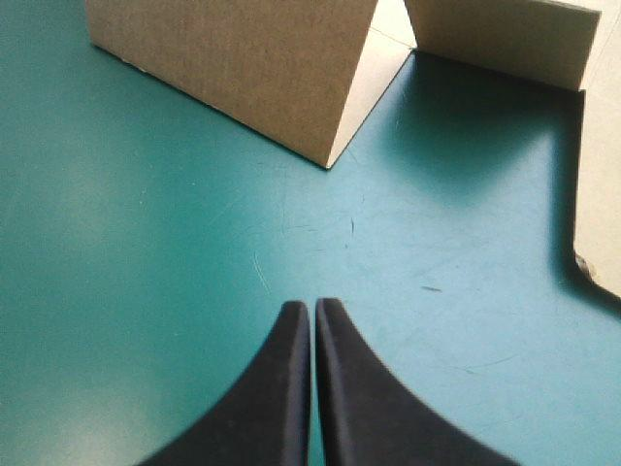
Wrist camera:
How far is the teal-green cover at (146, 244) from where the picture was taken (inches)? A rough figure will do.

10 inches or so.

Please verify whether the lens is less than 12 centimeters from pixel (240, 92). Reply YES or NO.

NO.

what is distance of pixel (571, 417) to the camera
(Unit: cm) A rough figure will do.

Close to 21 centimeters.

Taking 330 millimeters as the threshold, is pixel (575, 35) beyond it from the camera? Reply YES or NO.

NO.

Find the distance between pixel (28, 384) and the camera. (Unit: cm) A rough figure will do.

Pixel (28, 384) sits about 22 centimeters away.

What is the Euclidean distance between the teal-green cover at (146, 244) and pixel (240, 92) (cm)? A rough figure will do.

It comes to 10 centimeters.

